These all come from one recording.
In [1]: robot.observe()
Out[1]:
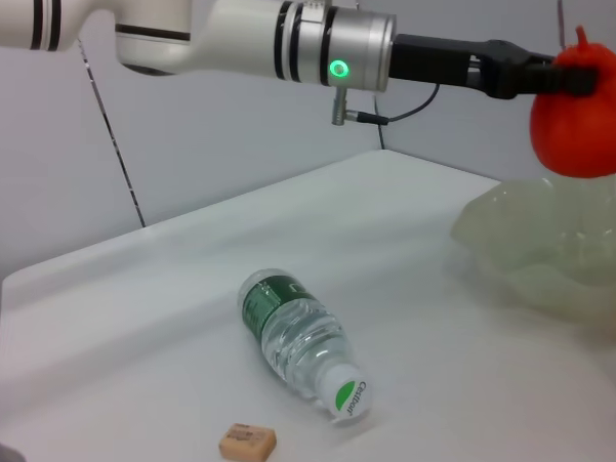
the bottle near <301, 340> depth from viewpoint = 443 mm
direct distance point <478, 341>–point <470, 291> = 79 mm
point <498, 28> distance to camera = 684 mm
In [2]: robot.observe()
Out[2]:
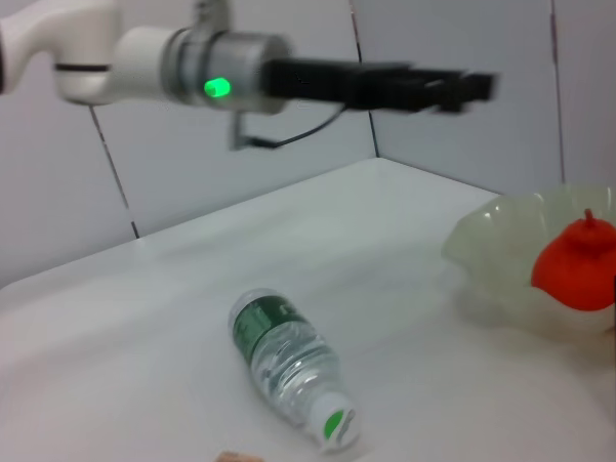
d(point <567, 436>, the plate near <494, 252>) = 214 mm
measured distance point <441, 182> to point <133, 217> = 442 mm
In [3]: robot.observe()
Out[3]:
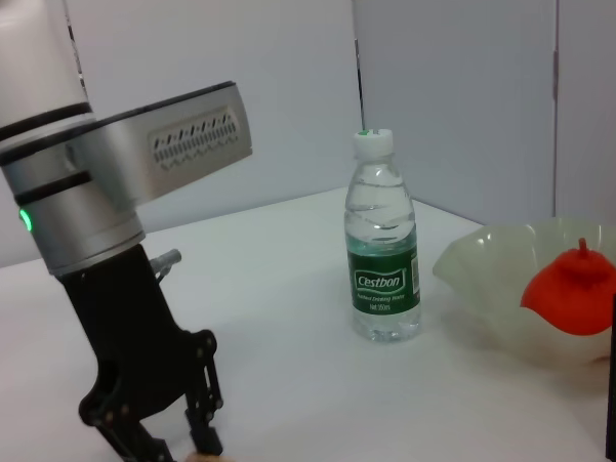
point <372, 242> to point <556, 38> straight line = 288 mm
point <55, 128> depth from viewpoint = 326 mm
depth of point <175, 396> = 369 mm
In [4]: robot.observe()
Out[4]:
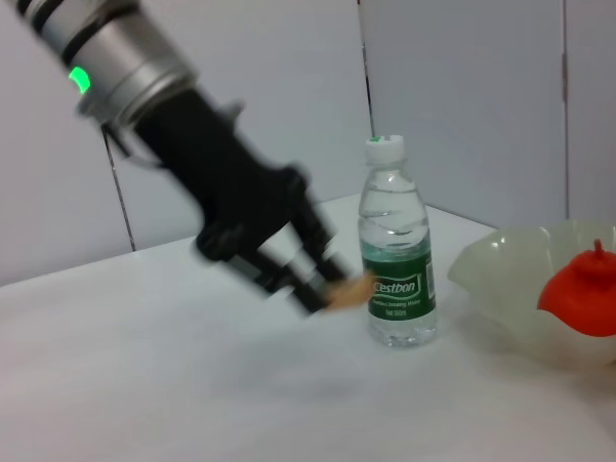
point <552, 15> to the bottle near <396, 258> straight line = 305 mm
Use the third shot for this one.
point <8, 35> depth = 313 mm
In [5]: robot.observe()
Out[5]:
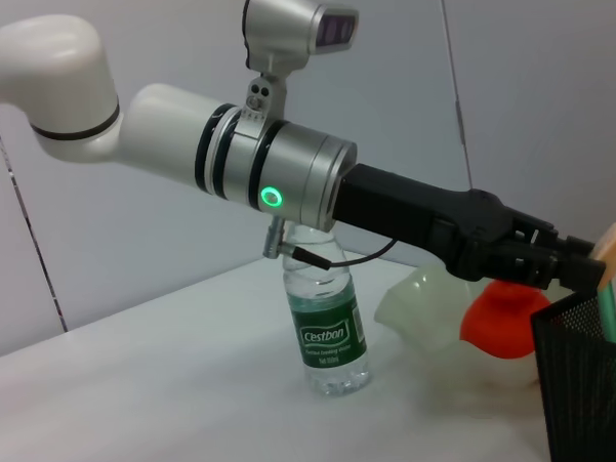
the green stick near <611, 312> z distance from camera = 372 mm
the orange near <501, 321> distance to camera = 505 mm
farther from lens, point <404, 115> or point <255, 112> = point <404, 115>
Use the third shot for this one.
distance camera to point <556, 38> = 601 mm
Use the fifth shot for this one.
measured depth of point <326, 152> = 395 mm
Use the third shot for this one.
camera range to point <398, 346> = 530 mm
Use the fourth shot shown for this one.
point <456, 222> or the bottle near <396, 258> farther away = point <456, 222>
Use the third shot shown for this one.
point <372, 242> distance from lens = 503 mm
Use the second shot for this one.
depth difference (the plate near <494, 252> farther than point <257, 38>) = 106 mm
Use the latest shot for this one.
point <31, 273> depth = 858 mm
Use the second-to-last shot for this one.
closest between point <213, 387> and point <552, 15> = point <213, 387>
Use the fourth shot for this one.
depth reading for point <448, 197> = 854 mm
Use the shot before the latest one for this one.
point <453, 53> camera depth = 762 mm
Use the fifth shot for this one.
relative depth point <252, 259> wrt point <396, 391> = 481 mm
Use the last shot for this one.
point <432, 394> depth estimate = 519 mm
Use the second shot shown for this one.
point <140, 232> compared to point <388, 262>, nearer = point <388, 262>
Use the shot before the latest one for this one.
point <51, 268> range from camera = 866 mm
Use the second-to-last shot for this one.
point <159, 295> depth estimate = 727 mm
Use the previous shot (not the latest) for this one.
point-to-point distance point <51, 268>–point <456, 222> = 556 mm
